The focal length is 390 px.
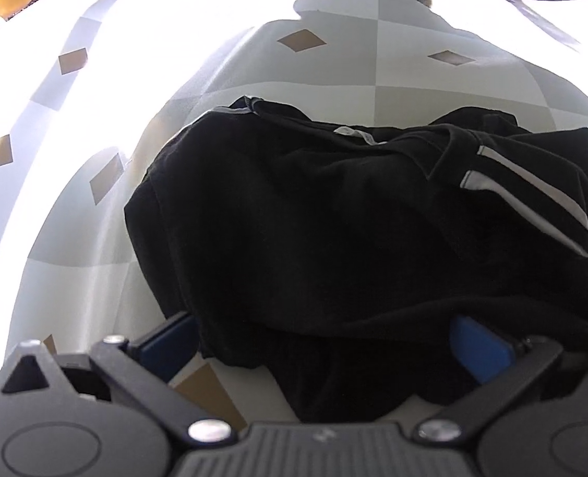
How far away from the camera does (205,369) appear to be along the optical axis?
0.688 ft

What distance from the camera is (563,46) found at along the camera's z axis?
0.434 m

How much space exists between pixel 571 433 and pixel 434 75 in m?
0.362

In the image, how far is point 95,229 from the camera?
0.319 meters

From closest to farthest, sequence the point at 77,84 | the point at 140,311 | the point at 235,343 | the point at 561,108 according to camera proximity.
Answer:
1. the point at 235,343
2. the point at 140,311
3. the point at 561,108
4. the point at 77,84

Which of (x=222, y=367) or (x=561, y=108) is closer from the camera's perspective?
(x=222, y=367)

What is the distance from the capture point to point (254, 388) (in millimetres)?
201

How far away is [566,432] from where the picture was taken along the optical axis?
0.049m

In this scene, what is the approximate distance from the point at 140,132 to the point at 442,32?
0.385 meters

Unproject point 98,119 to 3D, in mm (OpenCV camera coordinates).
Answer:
(-232, -137, 401)

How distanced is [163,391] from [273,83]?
324 mm

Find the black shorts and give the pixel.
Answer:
[342, 221]

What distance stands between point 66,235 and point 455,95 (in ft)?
1.255

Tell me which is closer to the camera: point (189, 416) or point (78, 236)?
point (189, 416)

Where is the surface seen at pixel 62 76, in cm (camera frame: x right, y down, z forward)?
(-32.1, -21.5, 42.9)

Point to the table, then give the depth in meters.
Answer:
(394,75), 0.343 meters

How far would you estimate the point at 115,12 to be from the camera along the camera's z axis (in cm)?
50.4

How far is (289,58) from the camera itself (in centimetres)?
37.1

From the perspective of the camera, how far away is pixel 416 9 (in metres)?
0.464
